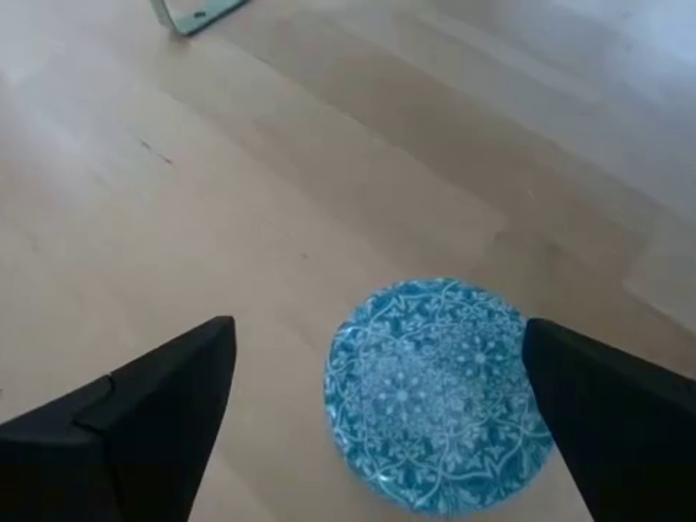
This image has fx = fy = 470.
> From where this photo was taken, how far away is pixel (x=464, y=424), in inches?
4.7 inches
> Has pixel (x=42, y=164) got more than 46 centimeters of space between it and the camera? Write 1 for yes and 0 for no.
0
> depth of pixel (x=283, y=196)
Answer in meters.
0.205 meters
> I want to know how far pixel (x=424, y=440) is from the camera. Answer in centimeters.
11.9 centimeters
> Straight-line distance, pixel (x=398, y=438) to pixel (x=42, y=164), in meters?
0.203 meters
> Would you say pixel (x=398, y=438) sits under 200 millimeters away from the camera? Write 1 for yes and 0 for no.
1
